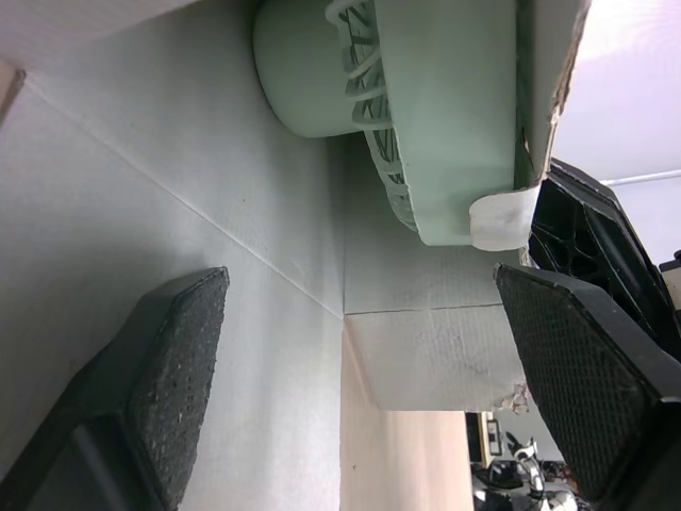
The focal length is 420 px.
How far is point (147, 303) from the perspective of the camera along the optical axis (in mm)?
75

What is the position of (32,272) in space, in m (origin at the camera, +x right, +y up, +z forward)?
(-0.049, -0.002, 0.065)

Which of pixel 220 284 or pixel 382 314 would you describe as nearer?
pixel 220 284

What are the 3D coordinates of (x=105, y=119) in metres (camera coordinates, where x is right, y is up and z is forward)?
(-0.046, 0.027, 0.080)

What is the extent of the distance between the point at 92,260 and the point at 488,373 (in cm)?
17.4

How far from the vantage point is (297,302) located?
14.8cm

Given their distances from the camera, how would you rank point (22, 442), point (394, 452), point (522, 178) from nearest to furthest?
1. point (22, 442)
2. point (522, 178)
3. point (394, 452)

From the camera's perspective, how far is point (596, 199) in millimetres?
120

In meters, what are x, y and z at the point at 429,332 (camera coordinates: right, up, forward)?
(0.039, -0.034, 0.186)

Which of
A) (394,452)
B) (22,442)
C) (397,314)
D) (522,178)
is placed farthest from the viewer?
(394,452)

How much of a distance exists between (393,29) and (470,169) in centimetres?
3.5

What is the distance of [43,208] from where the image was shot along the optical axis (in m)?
0.068

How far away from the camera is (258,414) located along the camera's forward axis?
118mm

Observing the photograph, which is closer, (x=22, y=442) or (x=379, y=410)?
(x=22, y=442)

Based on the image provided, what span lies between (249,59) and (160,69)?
0.041 metres

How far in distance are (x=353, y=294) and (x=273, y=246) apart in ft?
0.221

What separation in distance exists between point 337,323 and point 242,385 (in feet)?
0.261

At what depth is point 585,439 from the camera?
68 mm

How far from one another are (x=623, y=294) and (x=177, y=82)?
0.446 ft

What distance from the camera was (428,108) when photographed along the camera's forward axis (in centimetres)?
8.3

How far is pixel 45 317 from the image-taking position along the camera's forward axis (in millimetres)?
66

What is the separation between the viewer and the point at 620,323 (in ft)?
0.219
